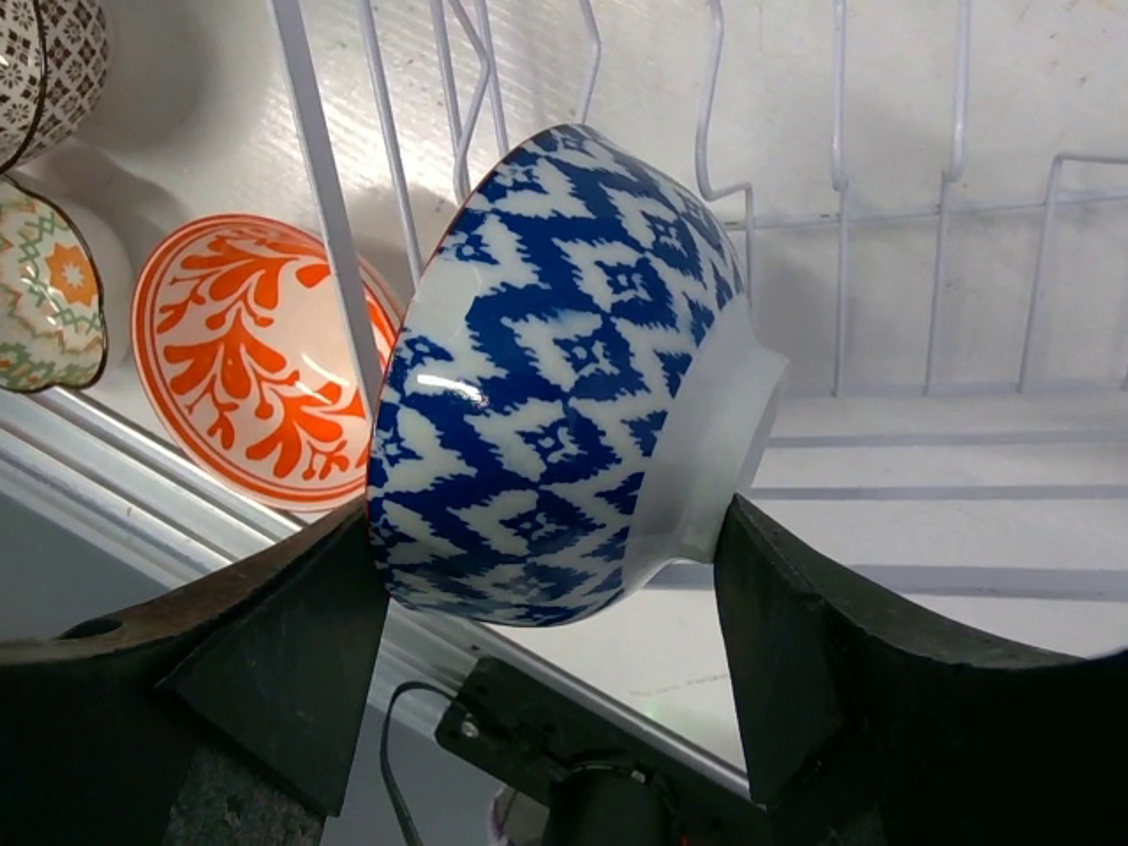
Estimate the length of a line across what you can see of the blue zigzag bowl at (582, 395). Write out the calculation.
True span ≈ 9.4 cm
Edges: (504, 623), (655, 170)
Apparent span = sqrt((655 - 504)^2 + (623 - 170)^2) = 478 px
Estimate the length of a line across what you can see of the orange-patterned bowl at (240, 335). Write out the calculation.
True span ≈ 11.3 cm
Edges: (211, 217), (280, 506)
Apparent span = sqrt((280 - 211)^2 + (506 - 217)^2) = 297 px
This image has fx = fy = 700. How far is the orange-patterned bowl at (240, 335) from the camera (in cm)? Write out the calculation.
Depth = focal length * true span / apparent span = 700 * 11.3 / 297 = 26.6 cm
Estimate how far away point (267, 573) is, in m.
0.096
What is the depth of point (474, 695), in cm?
36.6
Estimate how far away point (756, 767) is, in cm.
11.2
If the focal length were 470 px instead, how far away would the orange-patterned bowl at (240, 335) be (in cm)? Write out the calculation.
Depth = focal length * true span / apparent span = 470 * 11.3 / 297 = 17.9 cm
